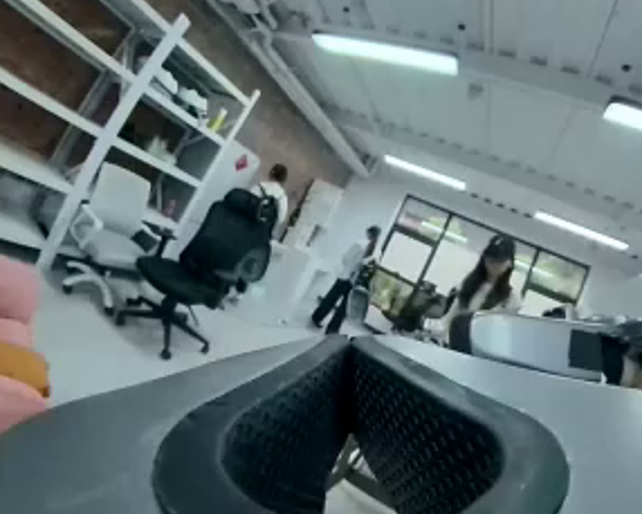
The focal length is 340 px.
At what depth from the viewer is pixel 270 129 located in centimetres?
399.8

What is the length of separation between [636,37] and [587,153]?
1533 millimetres

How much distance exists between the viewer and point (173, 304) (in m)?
2.225

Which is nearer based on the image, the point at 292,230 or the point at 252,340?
the point at 252,340

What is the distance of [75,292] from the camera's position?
2.046 m

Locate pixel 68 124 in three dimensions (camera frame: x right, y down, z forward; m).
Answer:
(-1.964, -0.903, 2.157)

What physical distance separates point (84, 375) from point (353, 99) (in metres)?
3.905

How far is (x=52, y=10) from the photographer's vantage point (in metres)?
1.587

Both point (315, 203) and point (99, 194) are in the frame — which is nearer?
point (99, 194)

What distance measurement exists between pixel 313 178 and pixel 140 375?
4.125 m

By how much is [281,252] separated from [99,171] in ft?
8.505

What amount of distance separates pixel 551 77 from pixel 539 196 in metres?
2.125

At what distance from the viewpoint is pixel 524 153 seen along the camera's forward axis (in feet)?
10.229

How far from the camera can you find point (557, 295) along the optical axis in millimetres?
4638

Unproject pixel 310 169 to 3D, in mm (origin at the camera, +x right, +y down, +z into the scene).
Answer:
(-166, -1354, 5190)

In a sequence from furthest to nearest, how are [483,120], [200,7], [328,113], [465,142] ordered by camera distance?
[328,113] > [465,142] > [483,120] > [200,7]

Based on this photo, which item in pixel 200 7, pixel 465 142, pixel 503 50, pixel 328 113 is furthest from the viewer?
pixel 328 113

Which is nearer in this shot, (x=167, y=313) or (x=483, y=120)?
(x=167, y=313)

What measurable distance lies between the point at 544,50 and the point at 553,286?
4100 mm

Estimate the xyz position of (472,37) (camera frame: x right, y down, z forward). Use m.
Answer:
(1.067, -1.488, 1.896)

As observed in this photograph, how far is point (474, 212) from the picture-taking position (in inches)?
204.36

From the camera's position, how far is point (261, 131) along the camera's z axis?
3.901m

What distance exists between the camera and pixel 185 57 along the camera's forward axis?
2.237 m
